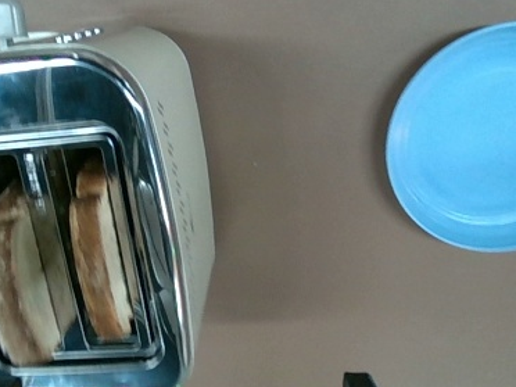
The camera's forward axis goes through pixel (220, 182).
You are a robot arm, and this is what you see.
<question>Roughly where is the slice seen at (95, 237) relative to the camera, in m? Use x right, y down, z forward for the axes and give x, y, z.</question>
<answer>(-0.072, 0.032, 0.306)</answer>
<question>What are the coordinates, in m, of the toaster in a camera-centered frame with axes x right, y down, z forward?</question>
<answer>(-0.093, -0.021, 0.305)</answer>
